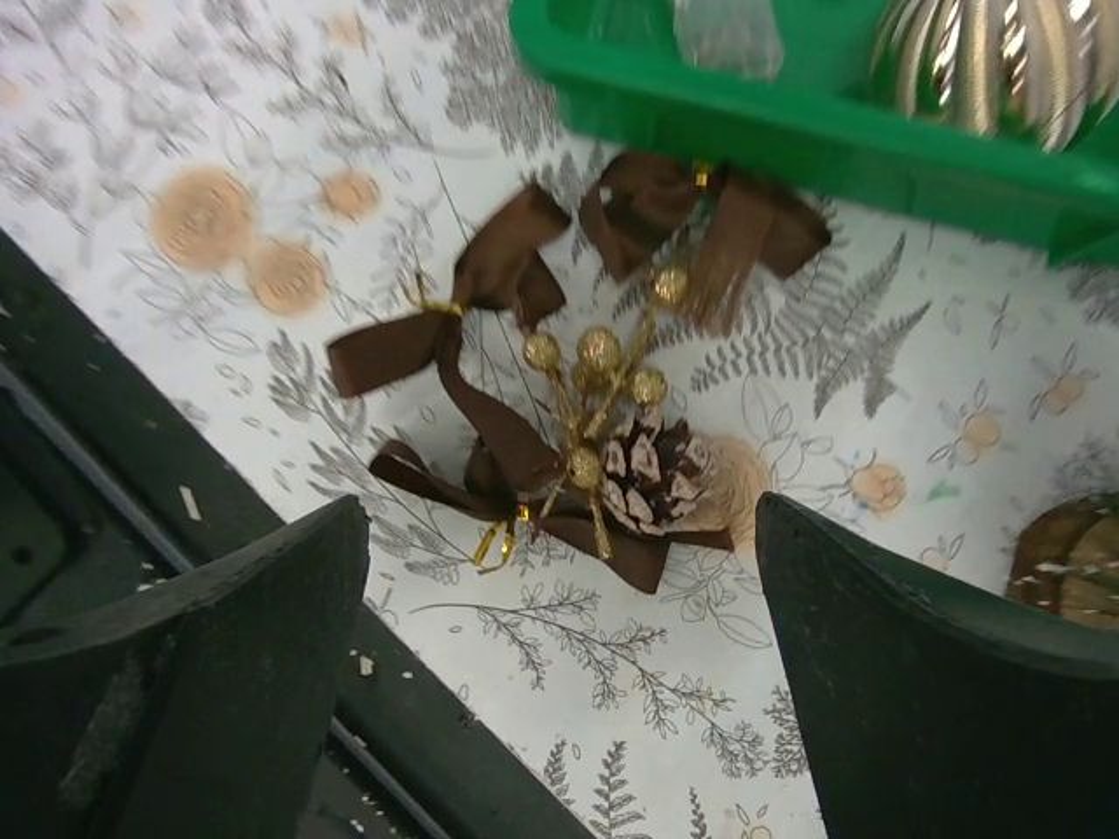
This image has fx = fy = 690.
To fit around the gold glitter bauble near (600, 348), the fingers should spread 15 mm.
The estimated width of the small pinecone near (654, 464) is 35 mm.
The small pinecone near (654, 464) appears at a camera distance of 212 mm.
